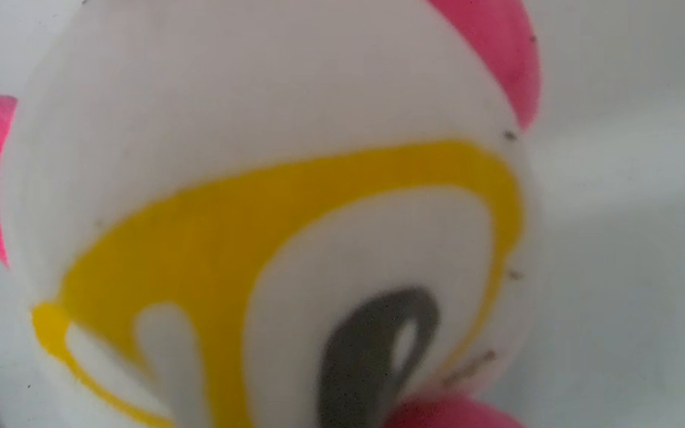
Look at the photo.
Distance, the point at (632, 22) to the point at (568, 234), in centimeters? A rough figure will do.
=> Approximately 6 centimeters.
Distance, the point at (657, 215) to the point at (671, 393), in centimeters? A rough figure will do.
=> Approximately 5 centimeters.
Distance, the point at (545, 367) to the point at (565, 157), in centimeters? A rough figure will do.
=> Approximately 6 centimeters.
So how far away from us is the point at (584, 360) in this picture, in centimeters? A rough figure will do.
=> Roughly 17 centimeters from the viewpoint.
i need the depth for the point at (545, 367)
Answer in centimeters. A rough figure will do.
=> That's 18 centimeters.
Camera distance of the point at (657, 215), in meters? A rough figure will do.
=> 0.17 meters or so.
